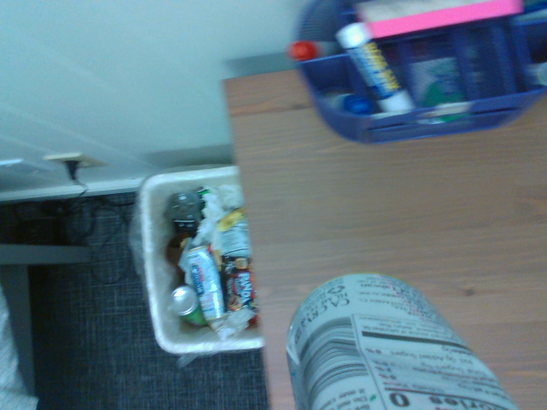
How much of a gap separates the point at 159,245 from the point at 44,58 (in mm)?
511

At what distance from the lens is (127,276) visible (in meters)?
1.42

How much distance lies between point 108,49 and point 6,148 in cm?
50.3

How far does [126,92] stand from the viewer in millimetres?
765

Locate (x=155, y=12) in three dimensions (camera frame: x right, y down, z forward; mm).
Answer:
(-125, -197, 547)

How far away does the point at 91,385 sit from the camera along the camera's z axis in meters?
1.41

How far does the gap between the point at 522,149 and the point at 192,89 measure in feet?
1.50

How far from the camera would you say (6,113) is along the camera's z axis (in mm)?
820

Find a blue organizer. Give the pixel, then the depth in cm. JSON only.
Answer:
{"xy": [426, 78], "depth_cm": 51.7}

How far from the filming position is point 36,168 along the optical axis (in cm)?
118.5

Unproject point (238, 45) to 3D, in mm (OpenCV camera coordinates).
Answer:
(-43, -188, 631)

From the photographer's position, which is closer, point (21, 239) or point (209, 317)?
point (209, 317)

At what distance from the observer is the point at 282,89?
0.55m

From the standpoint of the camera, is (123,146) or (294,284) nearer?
(294,284)

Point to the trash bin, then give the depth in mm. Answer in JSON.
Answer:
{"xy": [154, 257], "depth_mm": 1050}

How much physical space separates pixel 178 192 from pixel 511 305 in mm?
775

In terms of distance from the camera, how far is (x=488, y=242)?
0.50 meters

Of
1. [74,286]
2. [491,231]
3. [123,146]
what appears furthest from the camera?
[74,286]

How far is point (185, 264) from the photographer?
108.7cm
